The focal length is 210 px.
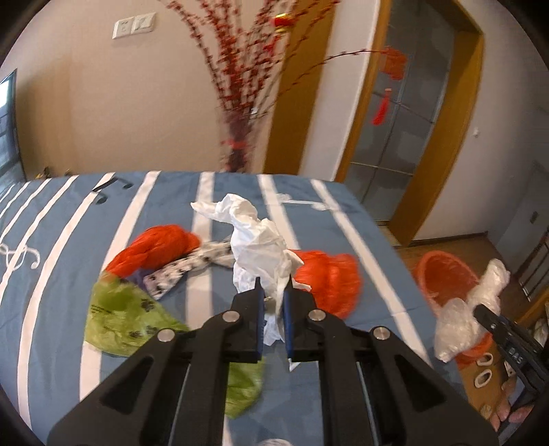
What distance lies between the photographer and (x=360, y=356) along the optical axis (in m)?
0.061

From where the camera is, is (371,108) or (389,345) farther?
(371,108)

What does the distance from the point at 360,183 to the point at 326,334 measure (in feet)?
5.155

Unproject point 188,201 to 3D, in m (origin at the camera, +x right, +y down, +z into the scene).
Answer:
(-0.157, -0.043, 0.370)

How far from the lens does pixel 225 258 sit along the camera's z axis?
0.888 feet

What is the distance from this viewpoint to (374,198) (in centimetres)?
158.8

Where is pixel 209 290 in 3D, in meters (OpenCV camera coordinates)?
(-0.076, 0.080, 0.239)

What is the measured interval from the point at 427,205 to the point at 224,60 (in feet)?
5.559

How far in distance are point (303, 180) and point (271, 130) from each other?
0.396 metres

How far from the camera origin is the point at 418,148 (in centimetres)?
132.8

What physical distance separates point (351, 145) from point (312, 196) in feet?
1.942

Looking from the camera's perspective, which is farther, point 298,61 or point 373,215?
point 373,215

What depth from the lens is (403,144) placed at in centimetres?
129.0

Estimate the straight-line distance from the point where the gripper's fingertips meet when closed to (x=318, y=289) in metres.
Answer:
0.094

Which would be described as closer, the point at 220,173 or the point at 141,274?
the point at 141,274

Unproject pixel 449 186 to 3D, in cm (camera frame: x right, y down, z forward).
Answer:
(147.1, -31.9, 127.7)

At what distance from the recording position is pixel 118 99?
55.1 centimetres

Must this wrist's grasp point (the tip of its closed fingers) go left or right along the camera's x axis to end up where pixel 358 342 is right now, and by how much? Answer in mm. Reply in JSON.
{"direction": "right", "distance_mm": 32}

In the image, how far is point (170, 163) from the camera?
2.603 ft

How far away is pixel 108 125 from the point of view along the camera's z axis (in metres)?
0.602

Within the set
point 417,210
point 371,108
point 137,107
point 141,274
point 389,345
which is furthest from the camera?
point 417,210

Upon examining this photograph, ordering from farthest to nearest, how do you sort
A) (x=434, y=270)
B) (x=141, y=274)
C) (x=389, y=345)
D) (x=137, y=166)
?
(x=137, y=166) → (x=434, y=270) → (x=141, y=274) → (x=389, y=345)

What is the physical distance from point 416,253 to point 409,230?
262 mm

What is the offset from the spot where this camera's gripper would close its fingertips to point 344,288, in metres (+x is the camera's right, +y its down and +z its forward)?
(0.082, 0.039, 0.094)

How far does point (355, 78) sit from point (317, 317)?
0.966 meters

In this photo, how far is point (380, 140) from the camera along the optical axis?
1.242 meters

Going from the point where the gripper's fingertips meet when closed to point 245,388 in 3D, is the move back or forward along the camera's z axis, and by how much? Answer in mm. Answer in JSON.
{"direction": "forward", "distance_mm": 21}
